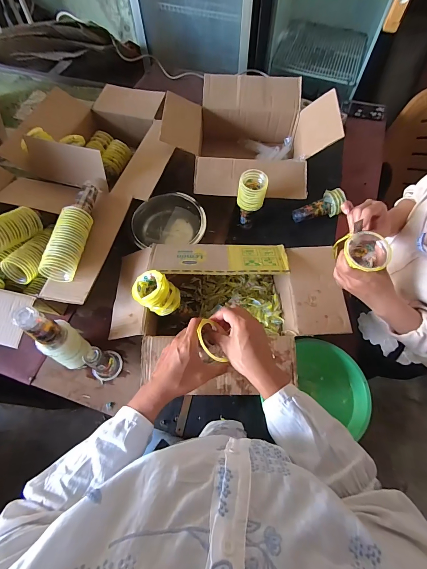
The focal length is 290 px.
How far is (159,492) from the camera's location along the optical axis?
0.802ft

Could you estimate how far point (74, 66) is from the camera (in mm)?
1428

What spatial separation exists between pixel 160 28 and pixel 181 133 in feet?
2.54

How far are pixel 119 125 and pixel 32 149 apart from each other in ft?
1.03

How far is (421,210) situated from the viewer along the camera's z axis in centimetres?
54.9

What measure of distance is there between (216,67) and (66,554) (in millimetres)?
1615

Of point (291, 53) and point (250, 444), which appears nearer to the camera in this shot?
point (250, 444)

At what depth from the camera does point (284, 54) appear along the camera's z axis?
1.32m

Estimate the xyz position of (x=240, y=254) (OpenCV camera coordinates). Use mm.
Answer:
(67, -72, 708)

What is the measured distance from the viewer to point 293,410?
1.308ft

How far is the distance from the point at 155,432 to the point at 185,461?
1.442 feet

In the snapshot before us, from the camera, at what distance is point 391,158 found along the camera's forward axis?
51.33 inches

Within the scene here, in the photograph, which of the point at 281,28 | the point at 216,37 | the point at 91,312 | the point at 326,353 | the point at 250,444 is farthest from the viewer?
the point at 281,28

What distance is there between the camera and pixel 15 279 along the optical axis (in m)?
0.70

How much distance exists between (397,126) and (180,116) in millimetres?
946

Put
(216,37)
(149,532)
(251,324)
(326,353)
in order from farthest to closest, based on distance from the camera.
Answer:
(216,37) → (326,353) → (251,324) → (149,532)

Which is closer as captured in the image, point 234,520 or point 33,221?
point 234,520

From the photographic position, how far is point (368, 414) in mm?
619

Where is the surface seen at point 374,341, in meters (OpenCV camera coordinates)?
(0.387, 0.138, 0.694)

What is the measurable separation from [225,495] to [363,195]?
3.241 feet

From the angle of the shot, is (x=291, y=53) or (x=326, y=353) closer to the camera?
(x=326, y=353)

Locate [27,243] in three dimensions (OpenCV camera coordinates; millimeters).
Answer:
(-464, -103, 718)

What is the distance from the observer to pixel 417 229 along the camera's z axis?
536 millimetres
